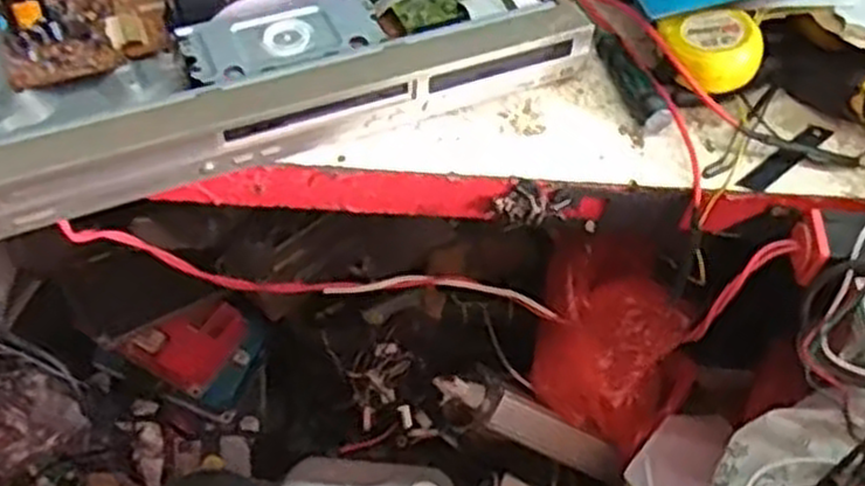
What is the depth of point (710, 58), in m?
0.615
